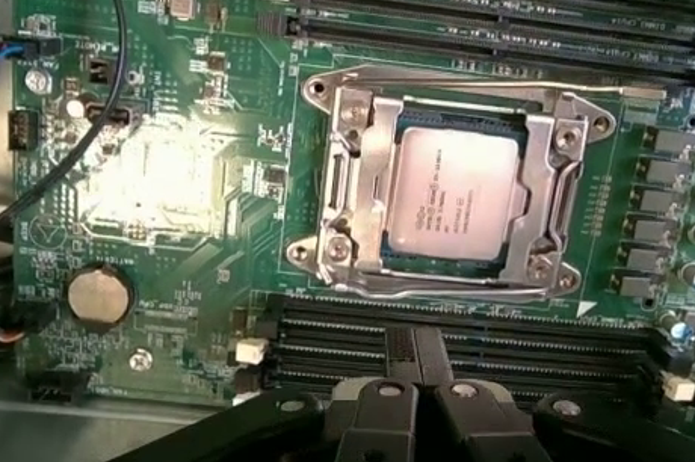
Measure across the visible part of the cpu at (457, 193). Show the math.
True size ~ 4.3 cm
Endpoints: (449, 259), (466, 130)
Size in the image = sqrt((466 - 449)**2 + (259 - 130)**2) = 130 px
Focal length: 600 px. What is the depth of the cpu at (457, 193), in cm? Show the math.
Depth = focal length * true size / size in the image = 600 * 4.3 / 130 = 19.8 cm
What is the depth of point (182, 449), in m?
0.084
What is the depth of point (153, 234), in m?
0.201
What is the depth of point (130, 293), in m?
0.202
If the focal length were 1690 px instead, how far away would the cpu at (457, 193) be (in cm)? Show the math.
Depth = focal length * true size / size in the image = 1690 * 4.3 / 130 = 55.9 cm
